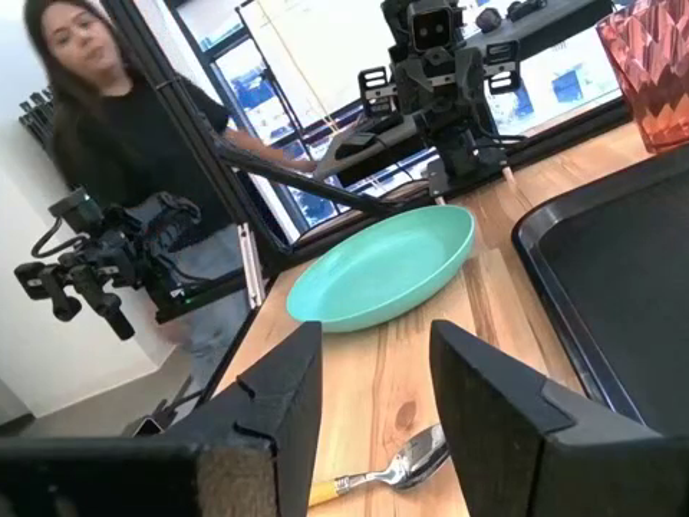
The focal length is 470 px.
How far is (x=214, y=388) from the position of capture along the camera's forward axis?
1.873 ft

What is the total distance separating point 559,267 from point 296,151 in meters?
3.281

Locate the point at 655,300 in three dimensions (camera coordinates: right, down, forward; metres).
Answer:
(0.227, 0.031, 0.341)

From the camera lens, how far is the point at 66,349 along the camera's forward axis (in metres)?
2.309

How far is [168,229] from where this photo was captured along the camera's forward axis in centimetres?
93.0

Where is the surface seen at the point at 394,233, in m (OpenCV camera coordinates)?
(0.072, -0.037, 0.687)

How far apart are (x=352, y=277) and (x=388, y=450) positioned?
0.326 m

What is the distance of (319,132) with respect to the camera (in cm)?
341.2

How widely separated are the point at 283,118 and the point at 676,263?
3.373 metres

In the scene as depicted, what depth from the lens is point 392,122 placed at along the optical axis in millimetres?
1154

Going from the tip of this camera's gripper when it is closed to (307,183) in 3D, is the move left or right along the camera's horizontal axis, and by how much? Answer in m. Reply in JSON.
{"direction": "left", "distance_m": 0.069}

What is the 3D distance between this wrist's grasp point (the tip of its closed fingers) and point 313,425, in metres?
0.029

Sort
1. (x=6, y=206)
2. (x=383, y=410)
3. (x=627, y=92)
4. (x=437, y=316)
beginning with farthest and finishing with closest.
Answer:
(x=6, y=206), (x=627, y=92), (x=437, y=316), (x=383, y=410)

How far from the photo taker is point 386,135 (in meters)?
1.151

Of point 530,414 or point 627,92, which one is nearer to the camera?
point 530,414

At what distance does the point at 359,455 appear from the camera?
35.4 cm

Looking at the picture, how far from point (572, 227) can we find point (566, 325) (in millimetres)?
187

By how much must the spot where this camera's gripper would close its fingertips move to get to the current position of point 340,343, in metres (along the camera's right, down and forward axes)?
(-0.013, 0.076, 0.408)

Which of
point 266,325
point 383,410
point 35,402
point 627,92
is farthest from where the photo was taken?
point 35,402

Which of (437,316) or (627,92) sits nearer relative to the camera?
(437,316)

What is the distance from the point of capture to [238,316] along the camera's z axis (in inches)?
32.23

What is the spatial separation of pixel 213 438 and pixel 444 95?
569 millimetres

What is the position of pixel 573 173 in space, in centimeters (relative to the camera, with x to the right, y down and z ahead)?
(29.8, -11.1, 60.9)

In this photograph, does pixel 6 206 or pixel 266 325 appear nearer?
pixel 266 325

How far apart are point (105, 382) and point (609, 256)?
2544mm

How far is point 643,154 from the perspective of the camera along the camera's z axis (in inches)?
21.87

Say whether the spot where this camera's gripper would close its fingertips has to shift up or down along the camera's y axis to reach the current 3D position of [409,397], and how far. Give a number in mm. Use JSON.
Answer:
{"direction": "down", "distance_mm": 96}
